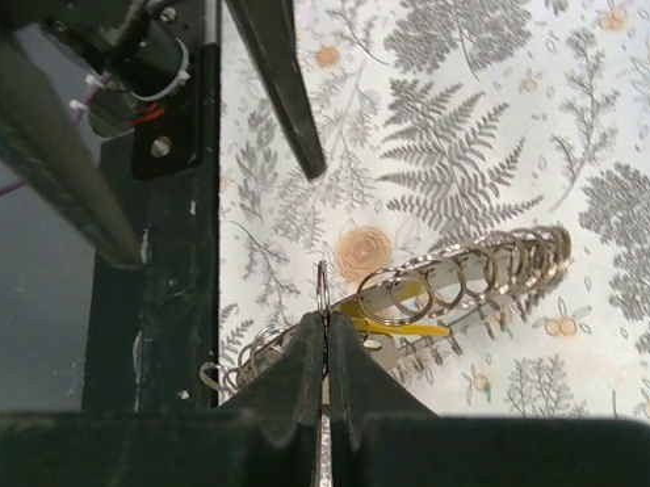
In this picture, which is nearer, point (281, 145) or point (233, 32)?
point (281, 145)

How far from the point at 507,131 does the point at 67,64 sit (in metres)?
0.469

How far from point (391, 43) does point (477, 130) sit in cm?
10.6

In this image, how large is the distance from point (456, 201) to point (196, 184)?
21.8 centimetres

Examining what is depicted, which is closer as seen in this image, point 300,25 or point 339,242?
point 339,242

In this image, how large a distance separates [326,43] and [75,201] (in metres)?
0.348

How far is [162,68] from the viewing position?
447mm

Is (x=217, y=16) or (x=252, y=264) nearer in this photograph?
(x=252, y=264)

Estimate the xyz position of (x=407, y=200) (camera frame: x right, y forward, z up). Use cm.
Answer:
(5.6, 35.2, 2.9)

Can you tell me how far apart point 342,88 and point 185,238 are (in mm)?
172

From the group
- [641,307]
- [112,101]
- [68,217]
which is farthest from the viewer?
[112,101]

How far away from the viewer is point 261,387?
89mm

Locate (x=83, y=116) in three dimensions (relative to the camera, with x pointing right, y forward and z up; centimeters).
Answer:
(-24.2, 52.0, 12.7)

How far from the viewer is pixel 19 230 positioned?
0.503 m

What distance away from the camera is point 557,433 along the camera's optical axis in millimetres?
32

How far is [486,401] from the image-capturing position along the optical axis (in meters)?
0.292

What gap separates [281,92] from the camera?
0.122m

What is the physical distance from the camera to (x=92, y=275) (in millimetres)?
444

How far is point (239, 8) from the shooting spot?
0.111 meters

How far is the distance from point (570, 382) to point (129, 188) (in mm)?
381

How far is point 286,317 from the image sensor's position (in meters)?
0.359

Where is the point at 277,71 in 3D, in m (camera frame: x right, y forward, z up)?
(-0.011, 0.119, 0.039)

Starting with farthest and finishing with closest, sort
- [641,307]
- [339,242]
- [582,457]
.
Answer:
[339,242]
[641,307]
[582,457]
